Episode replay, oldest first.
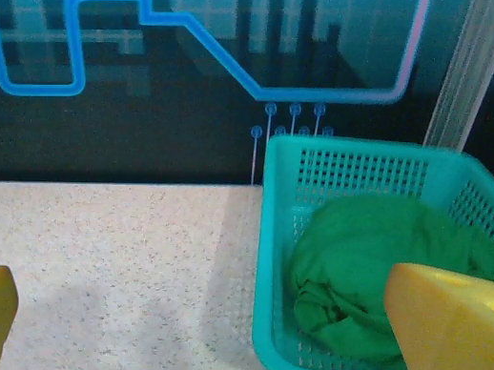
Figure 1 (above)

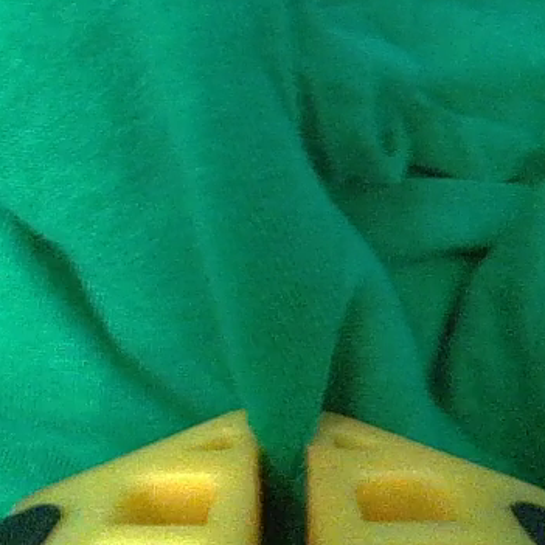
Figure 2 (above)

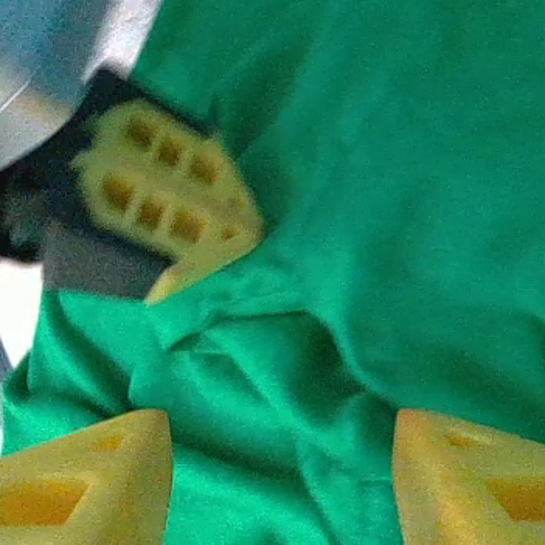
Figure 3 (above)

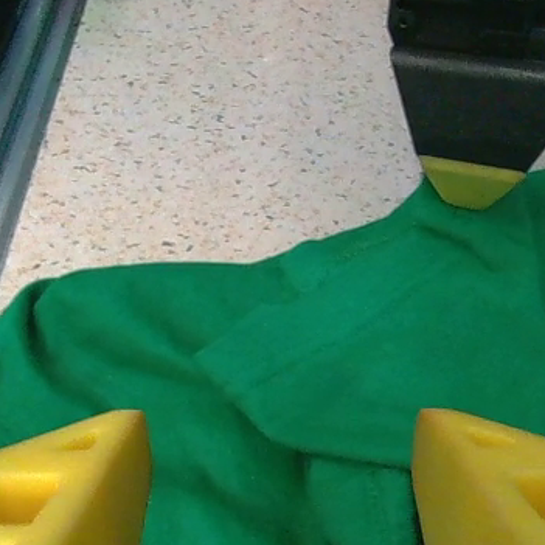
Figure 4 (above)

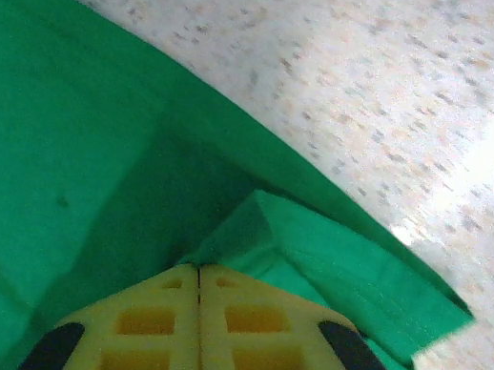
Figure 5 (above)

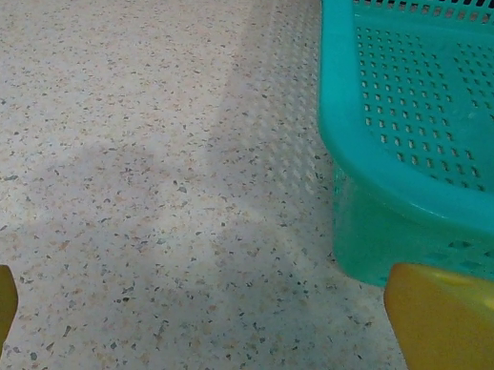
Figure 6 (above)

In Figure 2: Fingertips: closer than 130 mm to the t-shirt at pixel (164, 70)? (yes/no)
Yes
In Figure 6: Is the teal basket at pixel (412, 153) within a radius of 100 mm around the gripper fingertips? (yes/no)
No
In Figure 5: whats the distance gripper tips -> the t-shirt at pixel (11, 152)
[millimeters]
The distance separating the t-shirt at pixel (11, 152) from the fingertips is 114 mm.
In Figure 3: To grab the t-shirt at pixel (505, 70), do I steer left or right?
The t-shirt at pixel (505, 70) is positioned to the gripper's right.
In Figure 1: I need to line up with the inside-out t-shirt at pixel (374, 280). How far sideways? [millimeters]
The side-to-side move that centers the gripper on the inside-out t-shirt at pixel (374, 280) is 156 mm right.
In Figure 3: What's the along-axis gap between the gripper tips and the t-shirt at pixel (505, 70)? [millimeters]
For the fingertips to be even with the t-shirt at pixel (505, 70), the arm must advance 126 mm.
